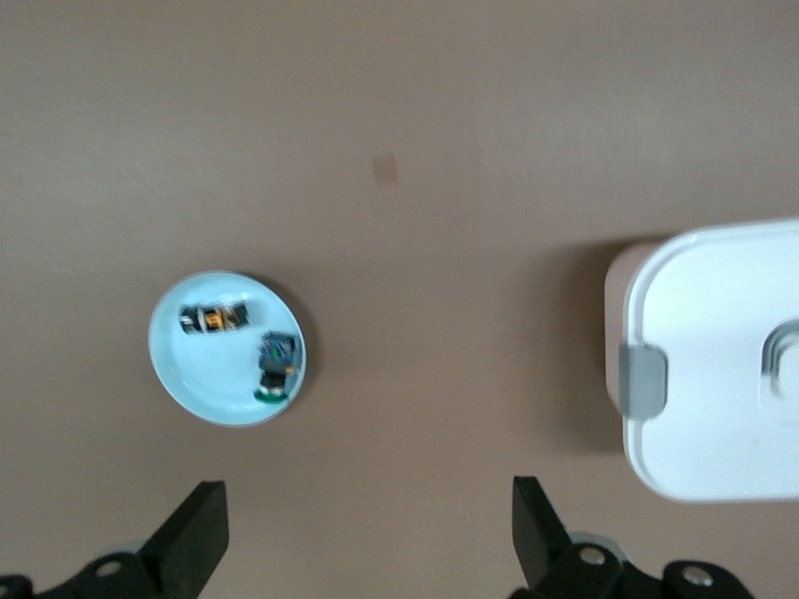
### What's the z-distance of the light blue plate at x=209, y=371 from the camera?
587 mm.

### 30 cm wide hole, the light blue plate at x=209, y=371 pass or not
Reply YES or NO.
YES.

